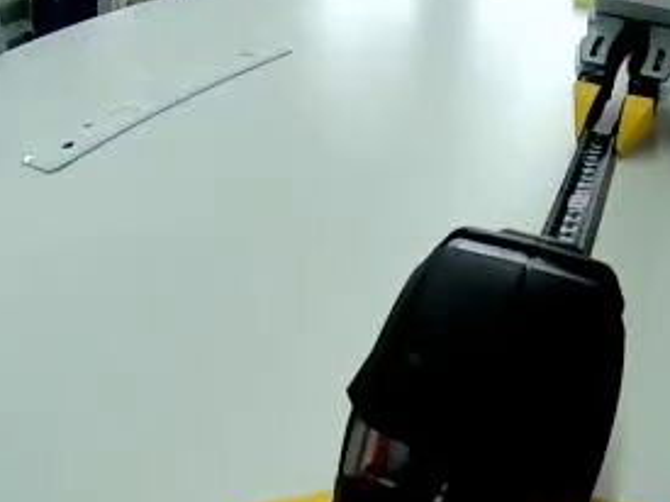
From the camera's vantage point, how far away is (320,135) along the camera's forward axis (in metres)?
0.34

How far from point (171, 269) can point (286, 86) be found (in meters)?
0.25

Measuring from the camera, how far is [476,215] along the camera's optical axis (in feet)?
0.83

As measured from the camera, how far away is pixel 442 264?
84 mm

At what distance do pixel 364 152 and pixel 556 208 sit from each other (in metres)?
0.13

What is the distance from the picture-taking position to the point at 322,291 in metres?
0.21

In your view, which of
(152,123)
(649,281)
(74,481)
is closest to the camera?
(74,481)

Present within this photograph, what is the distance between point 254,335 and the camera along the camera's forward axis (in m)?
0.19

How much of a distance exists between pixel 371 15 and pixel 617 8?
1.460 feet

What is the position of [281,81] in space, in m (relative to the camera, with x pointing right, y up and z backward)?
(-0.053, 0.148, -0.441)

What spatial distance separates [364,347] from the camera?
0.18 meters

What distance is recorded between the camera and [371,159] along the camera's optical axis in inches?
12.08

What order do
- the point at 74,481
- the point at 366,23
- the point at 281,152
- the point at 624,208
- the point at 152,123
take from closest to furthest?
the point at 74,481 < the point at 624,208 < the point at 281,152 < the point at 152,123 < the point at 366,23

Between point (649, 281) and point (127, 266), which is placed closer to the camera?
point (649, 281)

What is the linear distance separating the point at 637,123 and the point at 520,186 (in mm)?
120

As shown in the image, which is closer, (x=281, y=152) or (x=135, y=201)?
(x=135, y=201)

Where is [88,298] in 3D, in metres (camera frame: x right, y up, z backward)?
(-0.113, -0.020, -0.214)

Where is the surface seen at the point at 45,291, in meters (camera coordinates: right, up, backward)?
(-0.142, -0.017, -0.219)

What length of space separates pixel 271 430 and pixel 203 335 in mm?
53

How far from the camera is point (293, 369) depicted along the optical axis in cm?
17.9

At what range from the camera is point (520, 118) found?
36.6cm

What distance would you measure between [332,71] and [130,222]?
270 mm

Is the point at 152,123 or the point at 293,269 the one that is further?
the point at 152,123
